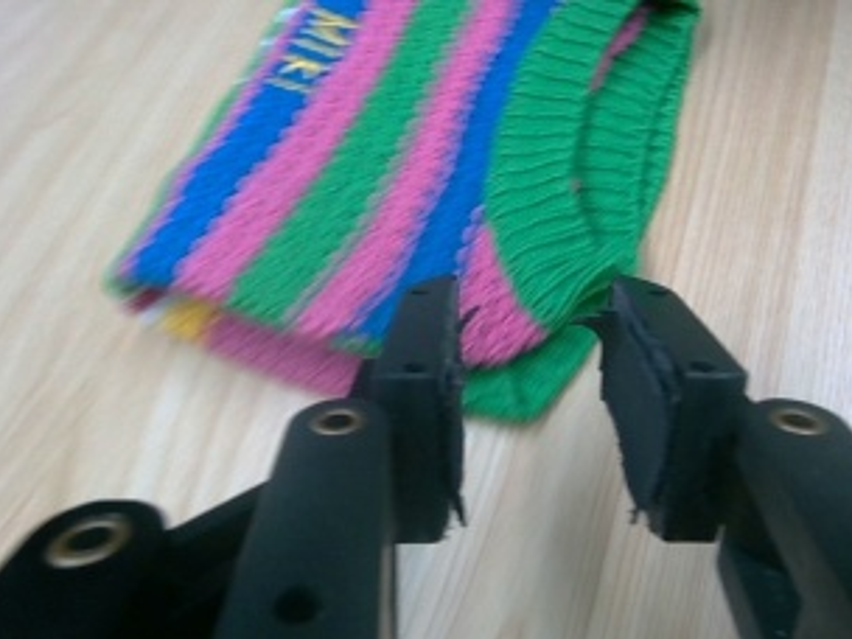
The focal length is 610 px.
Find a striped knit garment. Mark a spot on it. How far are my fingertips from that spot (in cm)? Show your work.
Where the fingertips would meet: at (545, 371), depth ~ 11.2 cm
Striped knit garment: at (413, 183), depth ~ 15.6 cm
Ahead = object depth - fingertip depth = 15.6 - 11.2 = 4.4 cm
Right of the fingertips ~ -3.0 cm
Down from the fingertips ~ -4.6 cm
Total distance = sqrt(ahead**2 + right**2 + down**2) = sqrt(4.4**2 + (-3.0)**2 + (-4.6)**2) = 7.0 cm
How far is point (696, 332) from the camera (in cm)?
8.7
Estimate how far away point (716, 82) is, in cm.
17.6
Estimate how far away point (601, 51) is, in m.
0.170
